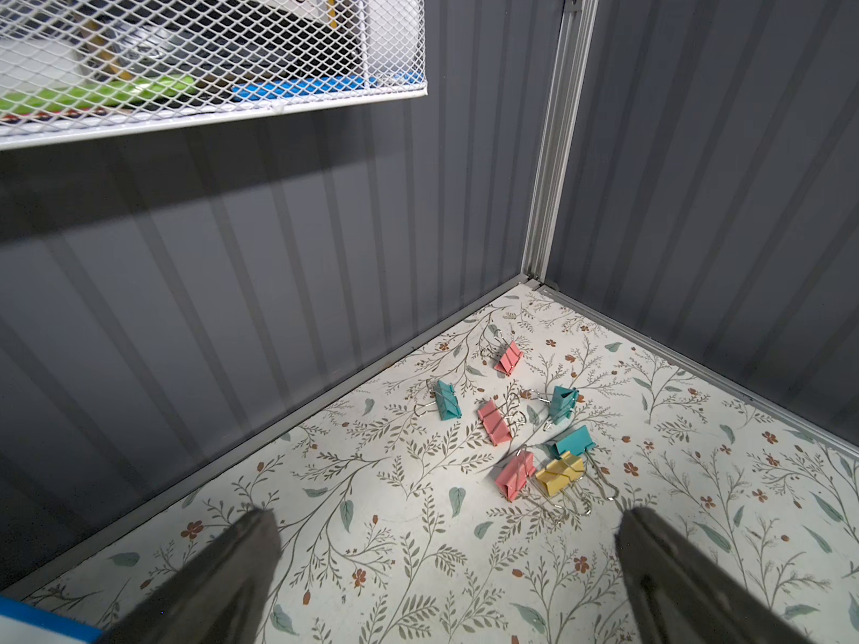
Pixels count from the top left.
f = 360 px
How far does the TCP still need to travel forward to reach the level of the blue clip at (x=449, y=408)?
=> 12.2 inches
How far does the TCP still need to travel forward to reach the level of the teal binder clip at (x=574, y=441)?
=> 10.3 inches
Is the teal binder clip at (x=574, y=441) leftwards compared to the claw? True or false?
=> false
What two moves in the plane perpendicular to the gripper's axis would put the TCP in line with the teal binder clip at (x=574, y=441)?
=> 6.2 inches to the right, then 8.9 inches down
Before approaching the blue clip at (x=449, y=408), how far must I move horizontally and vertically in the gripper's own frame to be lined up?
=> 0.3 inches to the right, then 8.6 inches down
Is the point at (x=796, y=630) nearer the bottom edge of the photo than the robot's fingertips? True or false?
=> true
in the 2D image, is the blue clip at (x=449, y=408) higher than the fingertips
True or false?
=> true
